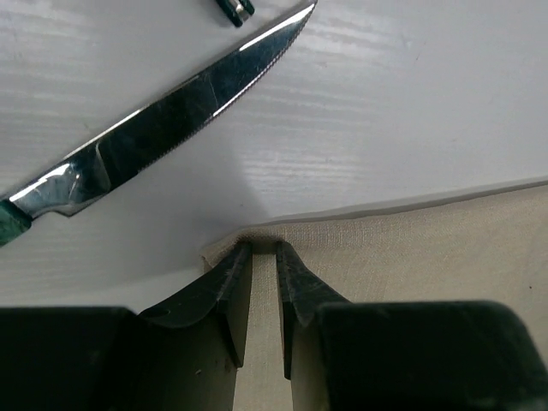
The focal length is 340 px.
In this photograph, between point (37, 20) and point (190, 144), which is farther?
point (190, 144)

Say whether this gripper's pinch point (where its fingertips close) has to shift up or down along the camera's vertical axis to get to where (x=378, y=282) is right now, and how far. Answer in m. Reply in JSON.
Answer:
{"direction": "down", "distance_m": 0.025}

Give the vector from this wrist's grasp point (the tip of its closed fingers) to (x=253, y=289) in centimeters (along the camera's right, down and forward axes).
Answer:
(-0.6, 2.3, 1.4)

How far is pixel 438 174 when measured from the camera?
0.550ft

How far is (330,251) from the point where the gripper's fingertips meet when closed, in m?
0.039

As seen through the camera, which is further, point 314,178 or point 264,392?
point 264,392

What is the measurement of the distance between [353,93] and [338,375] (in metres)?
0.122

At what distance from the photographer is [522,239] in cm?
21.7

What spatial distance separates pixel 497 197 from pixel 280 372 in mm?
164

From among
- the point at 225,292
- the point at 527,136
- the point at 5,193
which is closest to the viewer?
the point at 225,292

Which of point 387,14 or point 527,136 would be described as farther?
point 527,136

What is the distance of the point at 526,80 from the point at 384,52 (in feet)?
0.270

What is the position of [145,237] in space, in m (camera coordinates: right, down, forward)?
(-0.052, 0.011, 0.133)

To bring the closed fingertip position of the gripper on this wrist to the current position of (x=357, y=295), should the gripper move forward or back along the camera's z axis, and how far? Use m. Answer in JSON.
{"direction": "forward", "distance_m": 0.043}

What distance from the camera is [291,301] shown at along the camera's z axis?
0.264 feet

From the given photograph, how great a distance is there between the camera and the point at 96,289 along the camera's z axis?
0.137 m

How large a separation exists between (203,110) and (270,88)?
2.6 cm

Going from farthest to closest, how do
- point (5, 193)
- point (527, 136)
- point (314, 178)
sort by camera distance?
point (527, 136)
point (314, 178)
point (5, 193)

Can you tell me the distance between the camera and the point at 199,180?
0.423 ft

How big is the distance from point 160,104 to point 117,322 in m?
0.092

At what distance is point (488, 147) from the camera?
0.558 feet

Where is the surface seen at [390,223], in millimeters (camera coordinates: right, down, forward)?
(59, 7, 171)

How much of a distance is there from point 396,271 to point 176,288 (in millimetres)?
123

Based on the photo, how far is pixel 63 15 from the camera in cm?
9.3

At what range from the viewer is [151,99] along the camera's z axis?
0.110 metres

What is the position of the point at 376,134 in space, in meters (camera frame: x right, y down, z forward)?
(0.043, -0.033, 0.145)

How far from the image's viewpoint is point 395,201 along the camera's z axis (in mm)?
167
